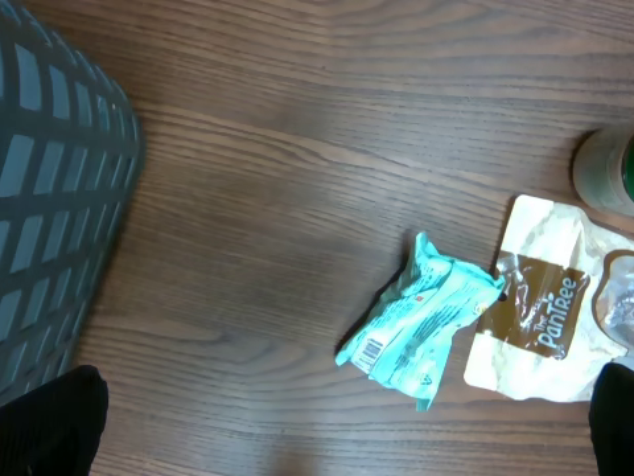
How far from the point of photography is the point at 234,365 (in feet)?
1.144

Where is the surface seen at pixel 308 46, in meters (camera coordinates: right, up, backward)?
(-0.006, 0.141, -0.317)

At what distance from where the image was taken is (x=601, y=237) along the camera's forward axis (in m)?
0.322

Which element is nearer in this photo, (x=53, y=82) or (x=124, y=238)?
(x=53, y=82)

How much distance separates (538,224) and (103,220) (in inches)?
12.11

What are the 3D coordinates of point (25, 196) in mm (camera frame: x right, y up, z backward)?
(-119, 17, -180)

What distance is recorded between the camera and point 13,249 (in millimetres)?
184

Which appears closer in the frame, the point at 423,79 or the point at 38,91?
the point at 38,91

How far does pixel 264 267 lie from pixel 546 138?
0.238 metres

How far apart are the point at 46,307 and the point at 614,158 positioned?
0.353m

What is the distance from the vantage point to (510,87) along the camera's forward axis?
315 millimetres

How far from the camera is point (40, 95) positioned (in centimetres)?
17.1

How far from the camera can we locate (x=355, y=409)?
1.148 ft

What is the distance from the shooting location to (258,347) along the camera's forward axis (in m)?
0.346

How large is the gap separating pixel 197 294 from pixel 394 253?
158mm

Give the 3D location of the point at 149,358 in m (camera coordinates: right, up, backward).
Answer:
(-0.134, -0.098, -0.350)

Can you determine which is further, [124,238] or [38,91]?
[124,238]

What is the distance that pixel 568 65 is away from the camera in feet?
1.023

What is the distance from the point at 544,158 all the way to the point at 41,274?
13.26 inches

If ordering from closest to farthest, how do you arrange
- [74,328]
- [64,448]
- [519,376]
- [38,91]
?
[64,448] < [38,91] < [74,328] < [519,376]

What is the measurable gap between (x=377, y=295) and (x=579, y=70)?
0.750 feet

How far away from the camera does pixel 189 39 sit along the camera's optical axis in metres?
0.319

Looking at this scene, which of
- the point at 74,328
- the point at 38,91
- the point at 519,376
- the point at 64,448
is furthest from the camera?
the point at 519,376
